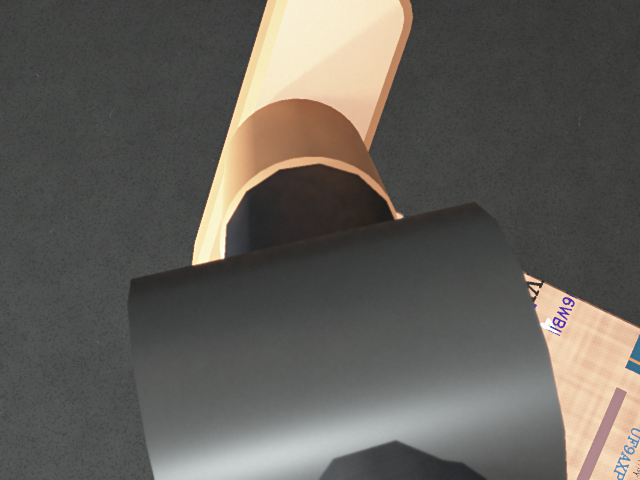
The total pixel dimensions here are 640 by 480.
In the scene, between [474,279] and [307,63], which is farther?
[307,63]

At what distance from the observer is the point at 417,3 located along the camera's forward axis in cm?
154.5

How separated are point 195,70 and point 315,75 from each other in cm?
125.1

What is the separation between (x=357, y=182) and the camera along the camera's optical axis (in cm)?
21.8

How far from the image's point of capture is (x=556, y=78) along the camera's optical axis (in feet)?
4.89

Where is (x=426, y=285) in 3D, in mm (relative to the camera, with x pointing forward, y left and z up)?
(145, -15, -7)

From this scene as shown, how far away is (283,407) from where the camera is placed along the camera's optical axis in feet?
0.45

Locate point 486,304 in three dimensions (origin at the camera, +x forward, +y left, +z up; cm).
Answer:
(14.3, -2.4, -0.9)

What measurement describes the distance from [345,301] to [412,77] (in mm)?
1380

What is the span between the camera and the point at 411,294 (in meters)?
0.14

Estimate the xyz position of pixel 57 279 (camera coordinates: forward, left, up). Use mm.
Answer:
(1384, 360, -54)

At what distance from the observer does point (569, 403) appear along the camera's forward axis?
2.057 feet

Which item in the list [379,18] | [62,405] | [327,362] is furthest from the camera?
[62,405]

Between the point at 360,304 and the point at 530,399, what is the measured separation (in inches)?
1.07

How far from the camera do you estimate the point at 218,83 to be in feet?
4.91

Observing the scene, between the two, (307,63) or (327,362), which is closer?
(327,362)

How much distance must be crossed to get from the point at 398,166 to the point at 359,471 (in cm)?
131.4

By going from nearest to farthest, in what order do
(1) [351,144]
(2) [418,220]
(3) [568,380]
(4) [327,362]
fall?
(4) [327,362]
(2) [418,220]
(1) [351,144]
(3) [568,380]

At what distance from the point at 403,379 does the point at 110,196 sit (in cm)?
133.0

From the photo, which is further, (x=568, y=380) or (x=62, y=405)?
(x=62, y=405)

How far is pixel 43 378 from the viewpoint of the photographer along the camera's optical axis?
4.367ft

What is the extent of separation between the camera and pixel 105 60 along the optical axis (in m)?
1.52

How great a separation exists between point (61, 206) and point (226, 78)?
0.31 meters
